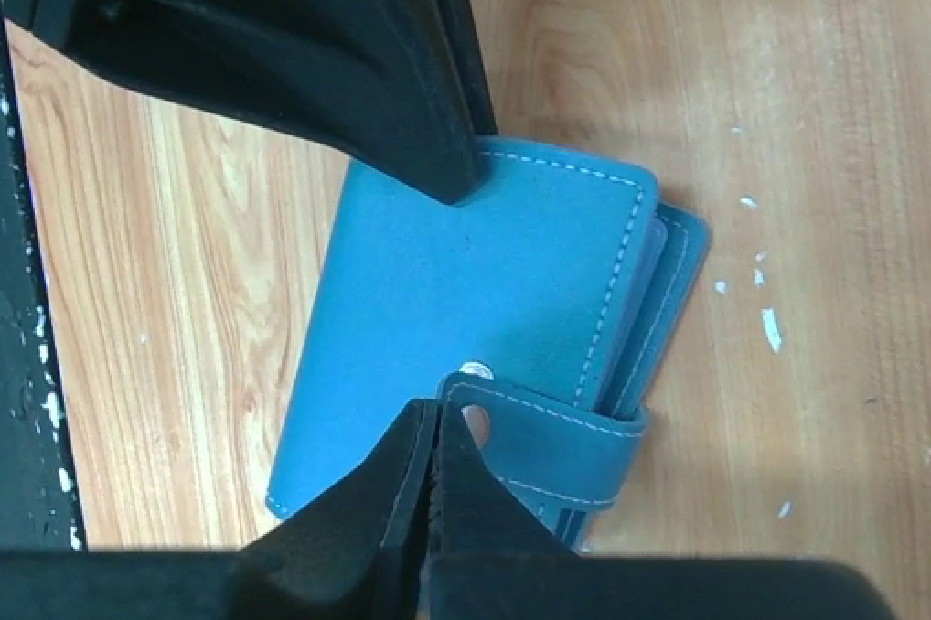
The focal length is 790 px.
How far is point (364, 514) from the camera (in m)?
0.090
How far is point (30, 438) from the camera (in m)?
0.258
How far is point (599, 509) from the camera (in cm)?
16.4
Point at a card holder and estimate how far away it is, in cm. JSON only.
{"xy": [522, 284], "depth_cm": 16.2}
